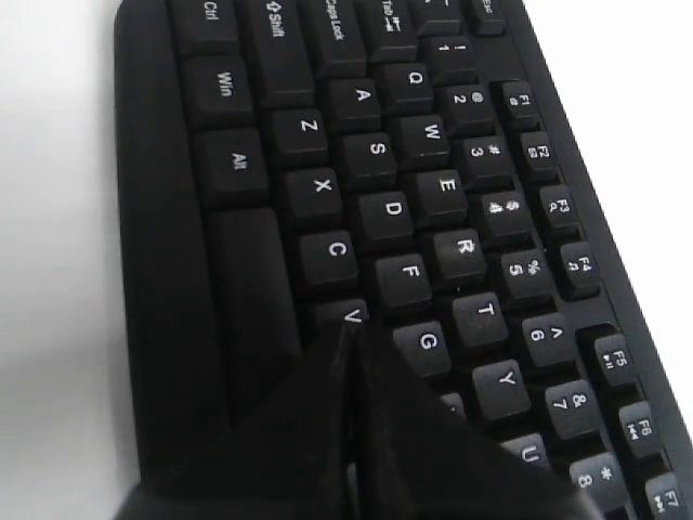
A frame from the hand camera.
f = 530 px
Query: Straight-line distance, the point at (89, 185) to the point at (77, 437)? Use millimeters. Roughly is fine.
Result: 66 mm
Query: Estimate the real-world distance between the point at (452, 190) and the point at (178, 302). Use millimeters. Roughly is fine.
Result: 84 mm
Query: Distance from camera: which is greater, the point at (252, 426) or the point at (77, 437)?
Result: The point at (77, 437)
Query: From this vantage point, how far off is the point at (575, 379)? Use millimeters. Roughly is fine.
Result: 150 mm
